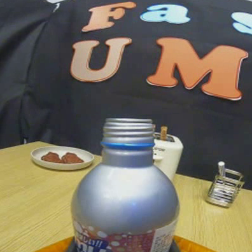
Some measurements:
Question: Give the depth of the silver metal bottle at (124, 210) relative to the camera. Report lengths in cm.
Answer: 9 cm

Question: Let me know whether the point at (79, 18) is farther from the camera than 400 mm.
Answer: yes

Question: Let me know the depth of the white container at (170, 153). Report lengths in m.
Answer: 0.50 m

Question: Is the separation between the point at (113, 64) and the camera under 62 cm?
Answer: no

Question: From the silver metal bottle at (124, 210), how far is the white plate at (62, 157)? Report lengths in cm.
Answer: 61 cm

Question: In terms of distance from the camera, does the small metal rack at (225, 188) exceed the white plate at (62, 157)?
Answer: no

